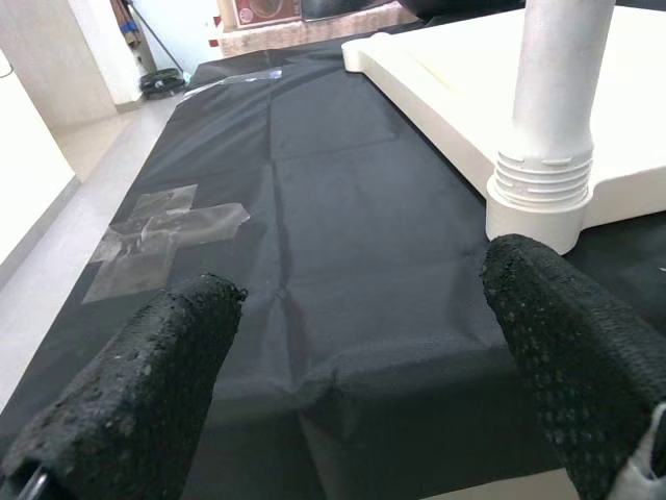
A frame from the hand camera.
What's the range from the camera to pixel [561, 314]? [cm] 7.2
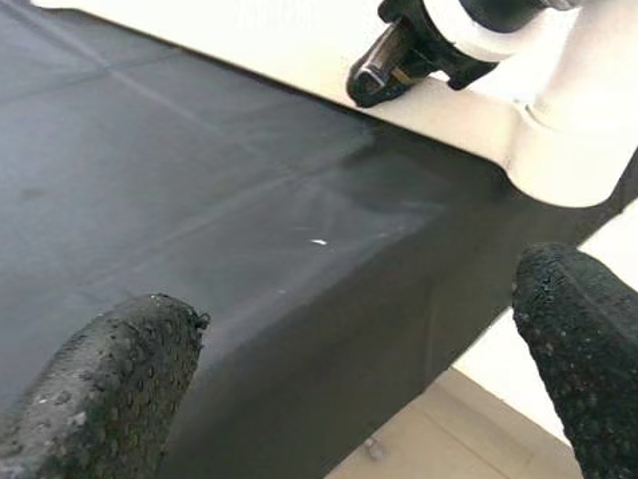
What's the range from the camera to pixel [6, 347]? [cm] 18.0
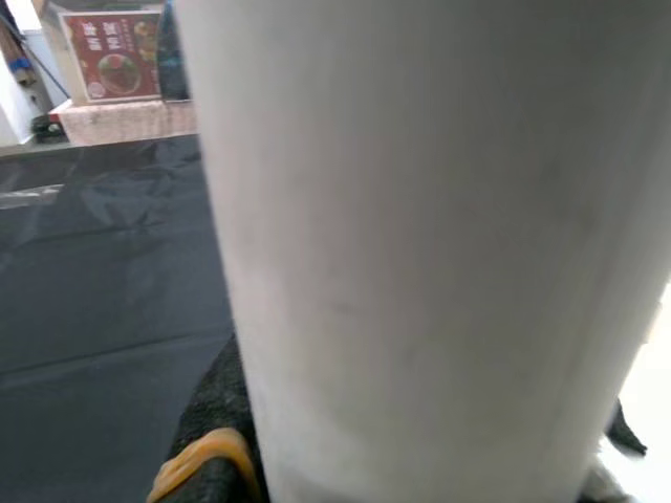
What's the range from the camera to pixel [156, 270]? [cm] 37.5
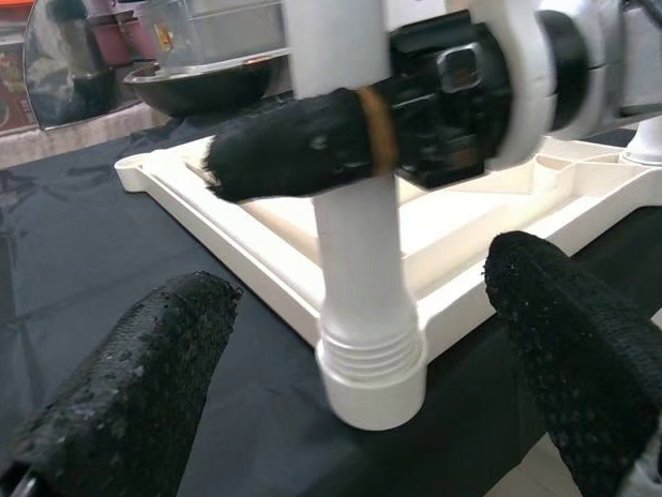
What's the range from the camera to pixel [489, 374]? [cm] 23.7
